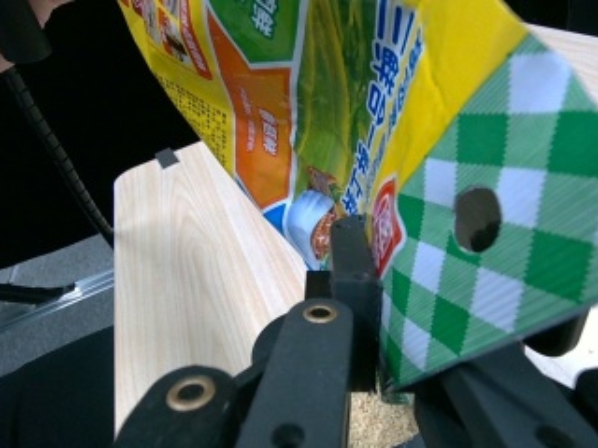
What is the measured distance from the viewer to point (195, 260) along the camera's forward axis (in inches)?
13.44

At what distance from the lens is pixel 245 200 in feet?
1.276

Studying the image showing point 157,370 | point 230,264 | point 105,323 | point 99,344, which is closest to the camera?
point 157,370

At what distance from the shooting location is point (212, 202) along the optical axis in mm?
400

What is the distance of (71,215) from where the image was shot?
4.078 ft

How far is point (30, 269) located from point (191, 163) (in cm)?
133.8

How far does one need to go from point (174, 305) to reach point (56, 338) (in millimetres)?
1120

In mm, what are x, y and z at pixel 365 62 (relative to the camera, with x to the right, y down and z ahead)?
(14, -35, 87)

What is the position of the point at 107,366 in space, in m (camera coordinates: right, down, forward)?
(-0.171, 0.128, 0.376)

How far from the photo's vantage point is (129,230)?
0.402m

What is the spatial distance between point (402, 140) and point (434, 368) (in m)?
0.040

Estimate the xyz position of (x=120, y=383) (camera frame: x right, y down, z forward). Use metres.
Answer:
(-0.113, 0.102, 0.267)

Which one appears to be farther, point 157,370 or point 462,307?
point 157,370

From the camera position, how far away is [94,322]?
122.4cm

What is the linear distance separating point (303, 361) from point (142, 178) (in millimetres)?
460

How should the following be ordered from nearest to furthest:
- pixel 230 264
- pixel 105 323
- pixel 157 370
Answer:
pixel 157 370 → pixel 230 264 → pixel 105 323

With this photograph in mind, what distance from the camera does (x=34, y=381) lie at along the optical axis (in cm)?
37.6

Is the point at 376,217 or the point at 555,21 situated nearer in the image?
the point at 376,217

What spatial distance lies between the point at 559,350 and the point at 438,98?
0.083 m

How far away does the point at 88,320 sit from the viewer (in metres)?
1.235

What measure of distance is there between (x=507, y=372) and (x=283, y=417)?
34 mm

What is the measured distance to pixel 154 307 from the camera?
1.025ft
